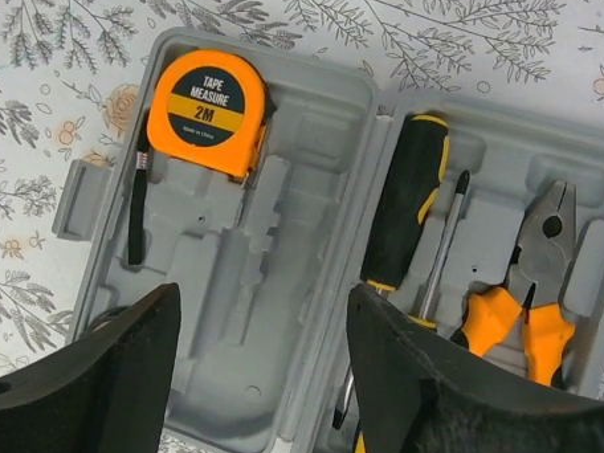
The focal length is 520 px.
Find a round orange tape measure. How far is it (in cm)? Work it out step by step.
Position in the image: (208, 106)
Opposite edges: (155, 89), (264, 126)
Span in pixels = √((264 − 155)² + (126 − 89)²) = 115 px
Actual span ≈ 5.9 cm
Distance from the camera = focal length × actual span ÷ span in pixels = 520 × 5.9 ÷ 115 = 26.7 cm
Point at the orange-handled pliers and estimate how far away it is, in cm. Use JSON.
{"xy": [543, 253], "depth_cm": 23.4}
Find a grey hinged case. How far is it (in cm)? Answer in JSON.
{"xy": [264, 256], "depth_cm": 26.6}
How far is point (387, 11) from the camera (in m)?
0.270
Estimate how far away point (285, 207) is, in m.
0.266
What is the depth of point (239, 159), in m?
0.255
